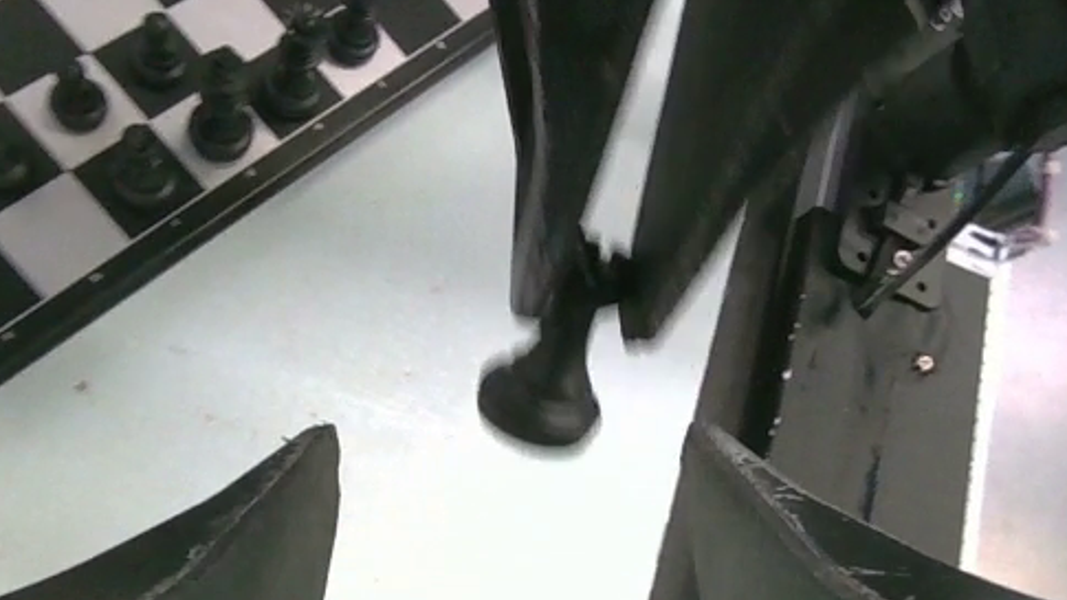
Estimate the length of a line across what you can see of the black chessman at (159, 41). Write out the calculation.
Real span ≈ 3.1 cm
Endpoints: (159, 14), (159, 89)
Span in the image = 89 − 14 = 75 px
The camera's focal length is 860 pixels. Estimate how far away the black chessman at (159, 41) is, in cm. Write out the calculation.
Depth = focal length × real span ÷ span in the image = 860 × 3.1 ÷ 75 = 35.5 cm
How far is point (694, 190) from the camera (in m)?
0.127
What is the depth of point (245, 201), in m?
0.338
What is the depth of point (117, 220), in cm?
32.0
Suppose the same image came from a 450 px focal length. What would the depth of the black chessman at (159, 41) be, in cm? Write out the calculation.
Depth = focal length × real span ÷ span in the image = 450 × 3.1 ÷ 75 = 18.6 cm
